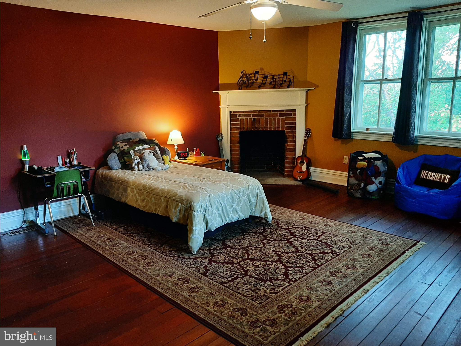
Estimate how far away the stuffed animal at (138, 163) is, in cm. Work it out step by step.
Edge pixels: (134, 155), (138, 171)
Actual span ≈ 20.3 cm
Span in the image = sqrt((138 - 134)^2 + (171 - 155)^2) = 16 px
Focal length ≈ 350 px
Distance = focal length * actual span / span in the image = 350 * 20.3 / 16 = 444.1 cm
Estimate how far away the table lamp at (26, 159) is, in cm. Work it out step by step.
Edge pixels: (22, 145), (28, 168)
Actual span ≈ 27.0 cm
Span in the image = sqrt((28 - 22)^2 + (168 - 145)^2) = 24 px
Distance = focal length * actual span / span in the image = 350 * 27.0 / 24 = 393.8 cm
